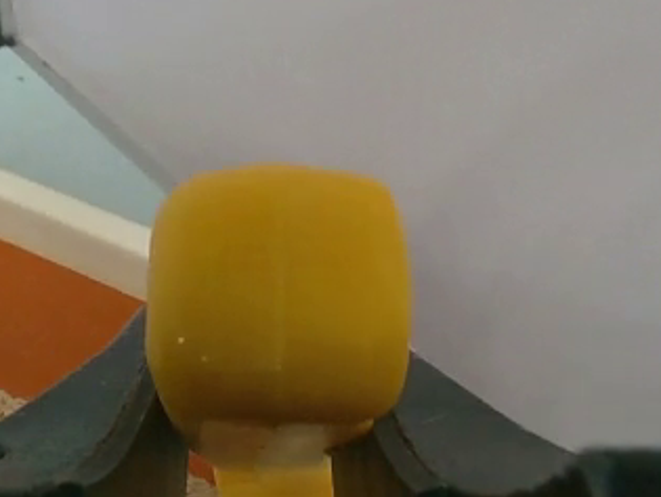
camera to point (202, 122) distance pls
Use cm. Roughly is fine. -> Approx. 50cm.
Guess how far point (416, 477) is from the lens. Use cm. Roughly is fine. -> Approx. 7cm.
By what amount is point (11, 34) deeper than point (653, 240), in cm? Roughly is fine. -> Approx. 31cm.
Okay, how far behind point (246, 418) does point (11, 95) sit, in cm? Roughly is fine. -> Approx. 49cm.
Based on this photo, what's the distance between point (246, 418) and point (11, 34), in cm? Roughly is fine. -> Approx. 63cm.
Estimate the distance from the camera to point (622, 334). Use cm. Roughly is fine. -> Approx. 35cm.
Point (416, 477) and point (622, 334): distance, in cm? Roughly is fine. -> Approx. 30cm.
